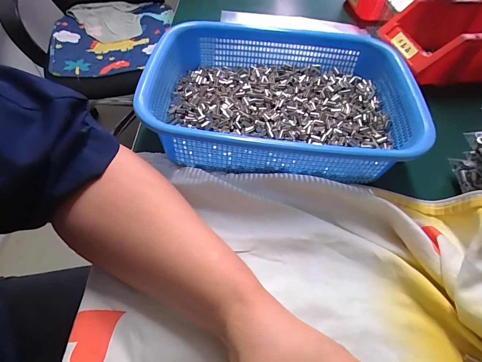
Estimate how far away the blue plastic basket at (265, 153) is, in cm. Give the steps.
Opposite edges: (134, 92), (433, 120)
True span ≈ 33.0 cm
Apparent span = √((433 − 134)² + (120 − 92)²) = 300 px
Focal length ≈ 290 px
Depth = focal length × true span / apparent span = 290 × 33.0 / 300 = 31.9 cm
